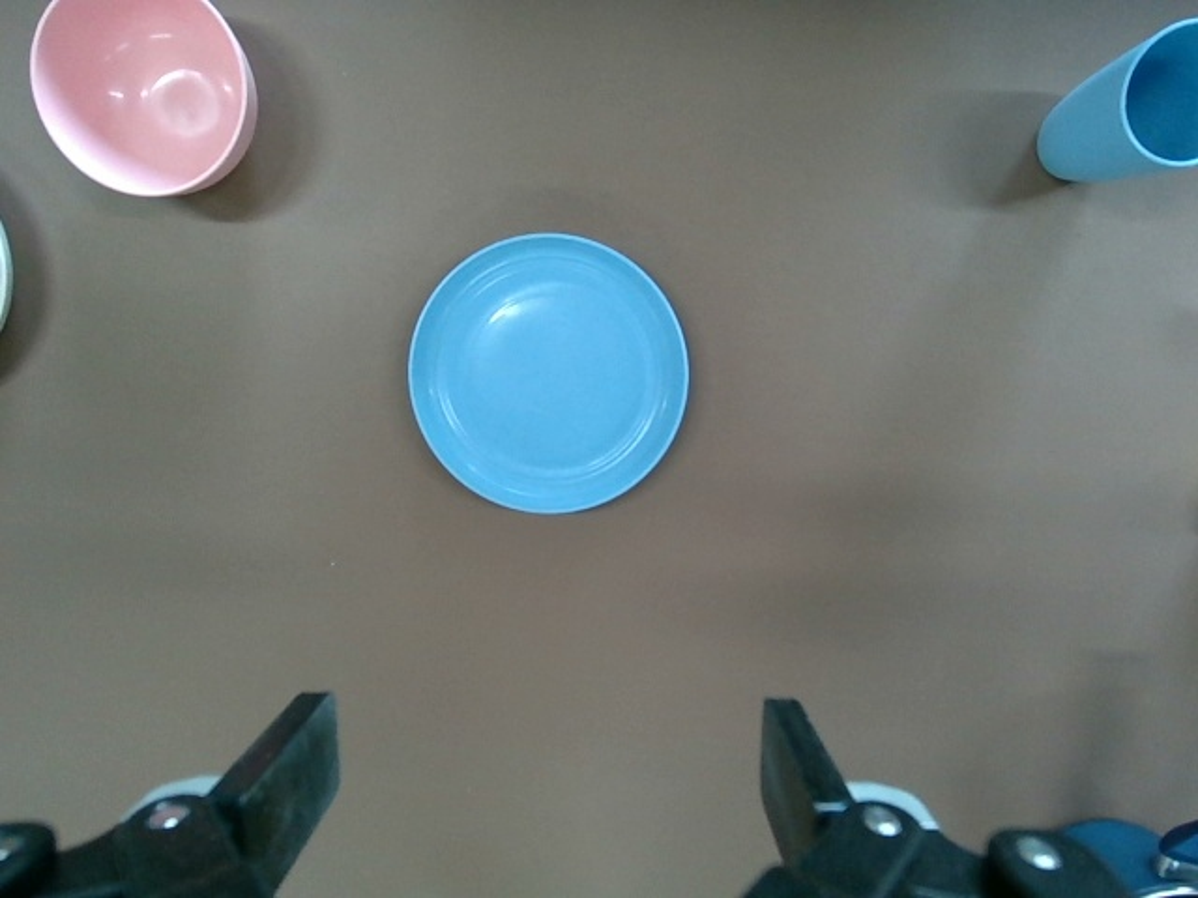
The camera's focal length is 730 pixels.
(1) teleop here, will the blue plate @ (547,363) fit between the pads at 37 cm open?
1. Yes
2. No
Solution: 1
